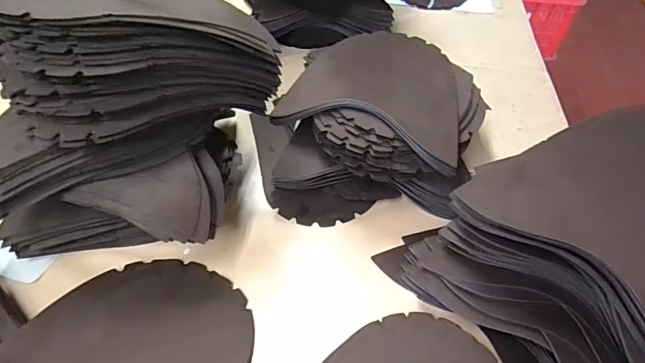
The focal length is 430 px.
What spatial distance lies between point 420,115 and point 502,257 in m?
0.182

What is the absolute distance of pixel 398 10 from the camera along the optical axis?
3.029 ft

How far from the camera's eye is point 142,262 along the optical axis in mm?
500

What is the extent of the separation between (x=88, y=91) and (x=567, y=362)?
501 millimetres

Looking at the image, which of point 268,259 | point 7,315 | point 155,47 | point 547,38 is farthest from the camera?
point 547,38

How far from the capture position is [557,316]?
16.62 inches

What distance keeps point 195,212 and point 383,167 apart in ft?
0.711

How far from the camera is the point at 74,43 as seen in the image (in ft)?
1.157

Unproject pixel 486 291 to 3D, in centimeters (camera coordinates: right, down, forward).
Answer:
(17.0, 11.4, 44.8)

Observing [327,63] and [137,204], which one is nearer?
[137,204]

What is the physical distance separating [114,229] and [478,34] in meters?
0.765

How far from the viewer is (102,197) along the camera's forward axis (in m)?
0.427

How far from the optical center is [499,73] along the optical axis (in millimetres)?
789

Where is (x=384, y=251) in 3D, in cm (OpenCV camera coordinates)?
(7.7, 8.7, 53.4)

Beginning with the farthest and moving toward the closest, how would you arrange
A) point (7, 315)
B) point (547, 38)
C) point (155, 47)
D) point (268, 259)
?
point (547, 38)
point (268, 259)
point (7, 315)
point (155, 47)

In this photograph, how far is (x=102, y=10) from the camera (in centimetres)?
35.3

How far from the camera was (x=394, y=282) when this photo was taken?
506 millimetres

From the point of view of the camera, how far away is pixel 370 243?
21.31 inches

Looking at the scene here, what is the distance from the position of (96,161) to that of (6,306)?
0.572ft

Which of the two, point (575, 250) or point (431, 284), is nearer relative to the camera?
point (575, 250)

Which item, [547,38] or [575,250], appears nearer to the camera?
[575,250]

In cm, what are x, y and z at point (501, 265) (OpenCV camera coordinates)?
(18.5, 8.7, 44.4)

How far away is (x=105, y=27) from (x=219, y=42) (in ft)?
0.320
